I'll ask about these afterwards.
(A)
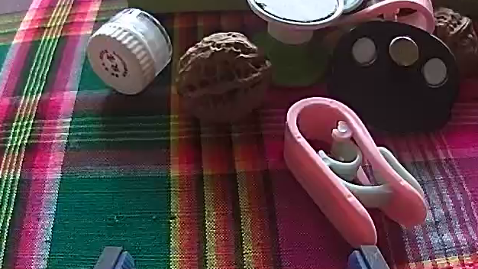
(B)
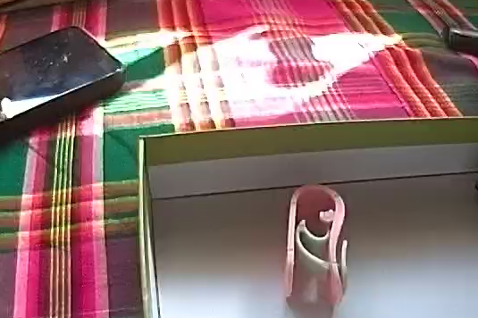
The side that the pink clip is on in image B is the right.
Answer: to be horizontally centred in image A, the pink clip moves left.
